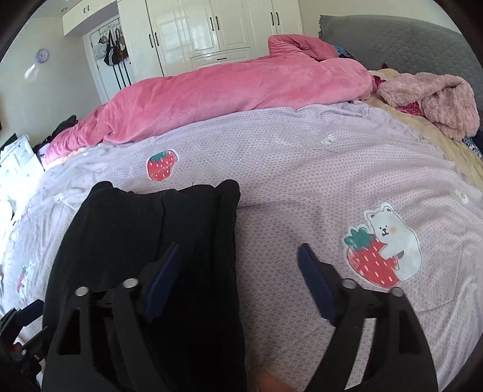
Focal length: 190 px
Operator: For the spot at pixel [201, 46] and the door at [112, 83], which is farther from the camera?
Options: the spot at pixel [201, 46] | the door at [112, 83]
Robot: the door at [112, 83]
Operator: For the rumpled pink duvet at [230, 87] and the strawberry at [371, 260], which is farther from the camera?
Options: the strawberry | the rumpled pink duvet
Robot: the rumpled pink duvet
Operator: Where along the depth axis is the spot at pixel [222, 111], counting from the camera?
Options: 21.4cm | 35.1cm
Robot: 35.1cm
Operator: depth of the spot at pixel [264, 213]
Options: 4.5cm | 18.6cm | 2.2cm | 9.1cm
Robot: 18.6cm
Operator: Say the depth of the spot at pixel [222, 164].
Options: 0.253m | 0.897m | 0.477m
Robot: 0.253m
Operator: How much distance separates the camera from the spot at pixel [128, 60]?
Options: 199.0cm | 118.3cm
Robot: 199.0cm
